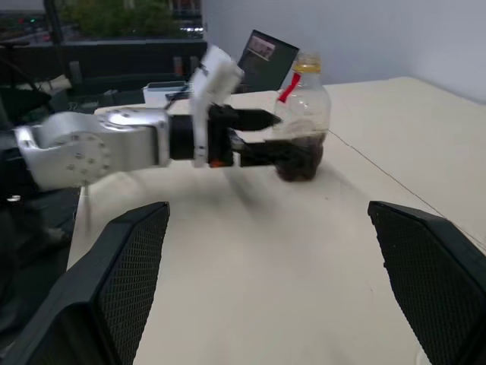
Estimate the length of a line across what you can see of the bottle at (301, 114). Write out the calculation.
True size ≈ 15.3 cm
Edges: (297, 179), (306, 53)
Size in the image = √((306 - 297)² + (179 - 53)²) = 126 px
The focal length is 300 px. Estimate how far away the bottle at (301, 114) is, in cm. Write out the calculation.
Distance = focal length × true size / size in the image = 300 × 15.3 / 126 = 36.4 cm
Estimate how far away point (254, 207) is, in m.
0.348
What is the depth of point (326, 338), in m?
0.225
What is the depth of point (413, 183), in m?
0.394
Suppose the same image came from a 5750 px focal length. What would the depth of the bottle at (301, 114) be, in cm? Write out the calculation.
Distance = focal length × true size / size in the image = 5750 × 15.3 / 126 = 698.2 cm
